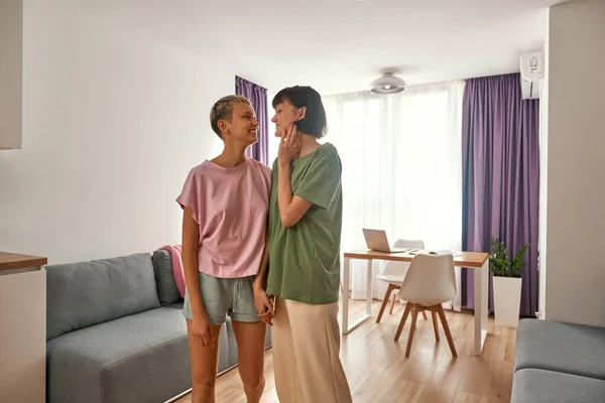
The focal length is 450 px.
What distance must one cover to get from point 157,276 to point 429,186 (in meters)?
3.09

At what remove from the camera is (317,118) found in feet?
4.77

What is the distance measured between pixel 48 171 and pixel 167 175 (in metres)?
1.08

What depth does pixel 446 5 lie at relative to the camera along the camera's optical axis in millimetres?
2930

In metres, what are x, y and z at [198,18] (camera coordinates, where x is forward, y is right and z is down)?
(3.17, -0.73, -1.28)

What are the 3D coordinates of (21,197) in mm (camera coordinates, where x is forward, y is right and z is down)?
(2676, -1665, -21)

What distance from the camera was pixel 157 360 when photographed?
242 centimetres

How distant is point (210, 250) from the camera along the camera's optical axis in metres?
1.50

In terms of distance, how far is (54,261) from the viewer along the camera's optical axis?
287cm

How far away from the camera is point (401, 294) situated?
3.35m

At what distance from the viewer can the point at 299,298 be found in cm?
135

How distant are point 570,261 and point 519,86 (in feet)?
7.58

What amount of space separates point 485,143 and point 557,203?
1910 millimetres

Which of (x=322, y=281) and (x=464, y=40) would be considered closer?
(x=322, y=281)

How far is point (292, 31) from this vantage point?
338cm

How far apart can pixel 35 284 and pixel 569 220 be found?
3.09 meters

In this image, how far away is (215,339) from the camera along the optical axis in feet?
4.98

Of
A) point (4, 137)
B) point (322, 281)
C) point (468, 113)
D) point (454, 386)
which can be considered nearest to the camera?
point (322, 281)

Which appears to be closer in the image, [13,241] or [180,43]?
[13,241]

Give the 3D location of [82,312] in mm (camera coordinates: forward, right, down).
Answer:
(2648, -1293, 654)

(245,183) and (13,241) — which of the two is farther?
(13,241)

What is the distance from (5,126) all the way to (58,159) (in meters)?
0.57

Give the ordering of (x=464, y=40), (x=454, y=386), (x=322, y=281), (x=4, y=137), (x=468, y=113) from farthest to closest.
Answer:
(x=468, y=113) > (x=464, y=40) > (x=454, y=386) > (x=4, y=137) > (x=322, y=281)
